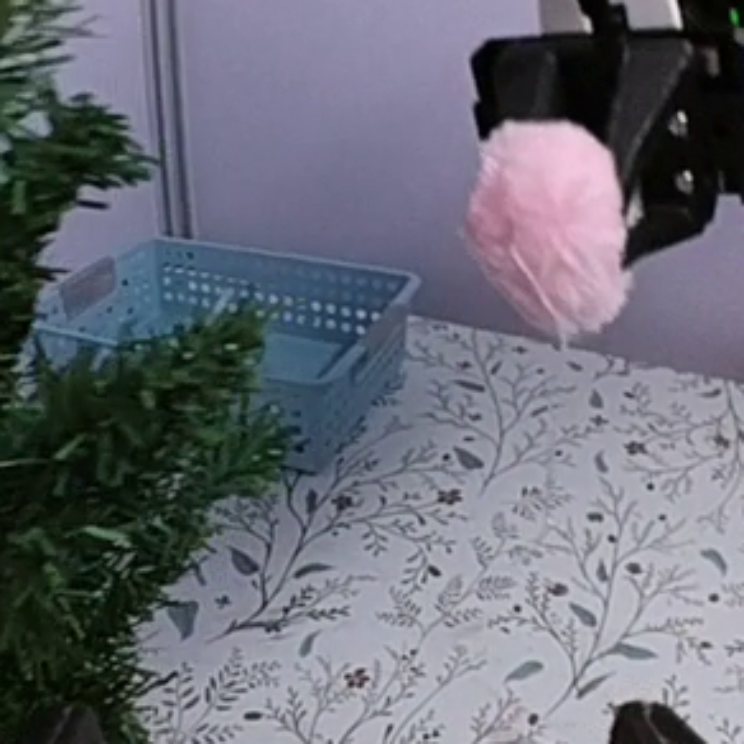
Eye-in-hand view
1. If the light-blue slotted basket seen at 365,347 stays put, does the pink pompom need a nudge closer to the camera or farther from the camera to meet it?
Farther
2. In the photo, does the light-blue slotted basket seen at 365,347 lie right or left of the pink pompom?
Left
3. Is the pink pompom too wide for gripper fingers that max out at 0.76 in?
Yes
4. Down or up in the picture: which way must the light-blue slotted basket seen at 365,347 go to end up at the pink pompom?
Up
